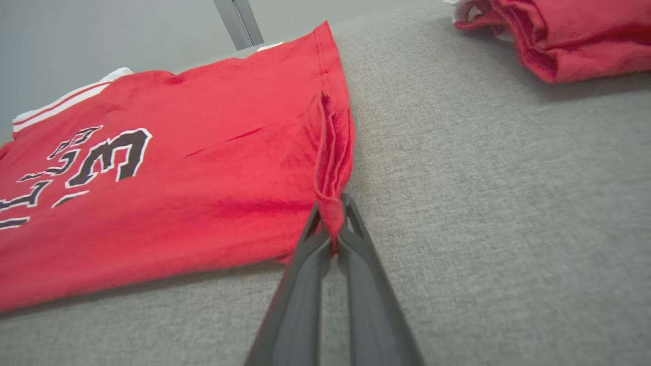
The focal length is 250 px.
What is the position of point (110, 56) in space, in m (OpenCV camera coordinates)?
(-0.541, -0.313, 0.610)

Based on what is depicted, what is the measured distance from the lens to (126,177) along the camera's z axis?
0.159 meters

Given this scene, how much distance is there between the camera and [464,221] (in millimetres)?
108

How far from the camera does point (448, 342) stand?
0.086m

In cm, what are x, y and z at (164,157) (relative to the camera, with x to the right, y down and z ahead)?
(-10.7, -1.5, 16.6)

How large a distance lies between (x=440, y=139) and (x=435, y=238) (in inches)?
2.36

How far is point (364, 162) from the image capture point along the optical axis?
5.51 inches

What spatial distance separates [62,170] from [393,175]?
0.249 m

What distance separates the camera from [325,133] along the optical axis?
0.426 feet

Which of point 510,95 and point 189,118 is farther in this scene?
point 189,118

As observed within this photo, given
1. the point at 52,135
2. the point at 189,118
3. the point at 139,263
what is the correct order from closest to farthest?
the point at 139,263 → the point at 189,118 → the point at 52,135

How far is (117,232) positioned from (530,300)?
18.6 cm

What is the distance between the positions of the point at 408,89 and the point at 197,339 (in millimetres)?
185

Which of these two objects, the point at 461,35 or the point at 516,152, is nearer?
the point at 516,152

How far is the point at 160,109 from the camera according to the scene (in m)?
0.210

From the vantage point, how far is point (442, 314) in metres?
0.091

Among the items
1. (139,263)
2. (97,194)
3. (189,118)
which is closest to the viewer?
(139,263)

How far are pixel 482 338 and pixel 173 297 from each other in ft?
0.428

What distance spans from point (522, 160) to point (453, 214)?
0.046 metres

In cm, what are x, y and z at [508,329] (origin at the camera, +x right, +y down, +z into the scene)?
(6.4, 5.2, 8.4)

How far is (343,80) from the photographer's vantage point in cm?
18.2

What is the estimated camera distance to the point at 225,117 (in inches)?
7.20

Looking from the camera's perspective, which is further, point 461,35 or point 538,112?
point 461,35
